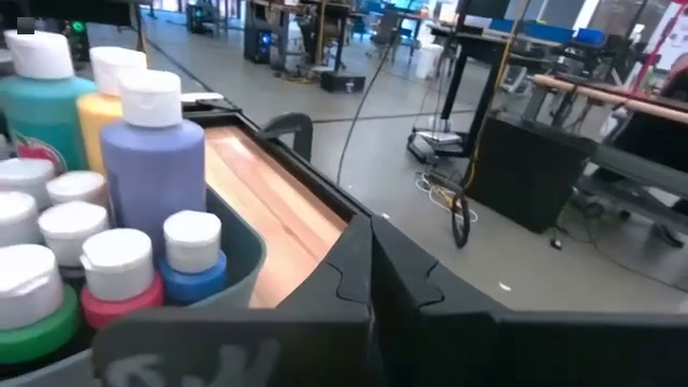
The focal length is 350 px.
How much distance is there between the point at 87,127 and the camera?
19.8 centimetres

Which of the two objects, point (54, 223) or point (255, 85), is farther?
point (255, 85)

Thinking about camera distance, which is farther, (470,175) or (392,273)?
(470,175)

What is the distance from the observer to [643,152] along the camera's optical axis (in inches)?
81.42

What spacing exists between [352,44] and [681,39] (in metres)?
4.434

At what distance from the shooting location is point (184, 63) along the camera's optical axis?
4.326 metres

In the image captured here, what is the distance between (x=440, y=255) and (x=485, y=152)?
83.4cm

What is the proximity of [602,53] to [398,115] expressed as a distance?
6.521 feet

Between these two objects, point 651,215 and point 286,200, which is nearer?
point 286,200

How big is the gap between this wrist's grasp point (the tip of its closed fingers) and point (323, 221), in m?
0.273

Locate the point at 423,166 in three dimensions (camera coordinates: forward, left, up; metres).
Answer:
(2.771, -0.649, 0.230)

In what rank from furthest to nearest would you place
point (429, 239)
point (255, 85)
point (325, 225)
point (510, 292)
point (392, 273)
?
1. point (255, 85)
2. point (429, 239)
3. point (510, 292)
4. point (325, 225)
5. point (392, 273)

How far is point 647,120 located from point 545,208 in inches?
31.70

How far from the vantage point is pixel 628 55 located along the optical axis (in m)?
2.255

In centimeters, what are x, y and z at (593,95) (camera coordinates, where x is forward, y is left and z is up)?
(202.7, -148.6, 58.8)

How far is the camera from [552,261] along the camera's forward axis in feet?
6.201

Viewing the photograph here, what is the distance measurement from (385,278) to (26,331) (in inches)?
6.08

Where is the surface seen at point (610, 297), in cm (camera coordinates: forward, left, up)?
(170.7, -133.2, -50.6)

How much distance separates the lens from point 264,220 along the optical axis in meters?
0.364

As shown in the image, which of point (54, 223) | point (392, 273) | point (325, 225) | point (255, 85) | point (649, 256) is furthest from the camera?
point (255, 85)

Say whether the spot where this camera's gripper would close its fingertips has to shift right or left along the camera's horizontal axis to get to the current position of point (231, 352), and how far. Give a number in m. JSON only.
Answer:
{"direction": "left", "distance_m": 0.022}

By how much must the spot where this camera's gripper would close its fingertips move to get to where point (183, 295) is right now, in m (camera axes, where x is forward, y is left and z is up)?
(0.066, 0.091, -0.032)

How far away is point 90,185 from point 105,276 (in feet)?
0.227

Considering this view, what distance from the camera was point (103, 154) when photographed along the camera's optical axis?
0.172m

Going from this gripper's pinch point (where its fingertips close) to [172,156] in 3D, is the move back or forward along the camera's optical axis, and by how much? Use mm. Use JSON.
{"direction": "forward", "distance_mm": 63}

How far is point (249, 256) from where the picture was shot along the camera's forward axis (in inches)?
8.14

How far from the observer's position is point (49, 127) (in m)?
0.204
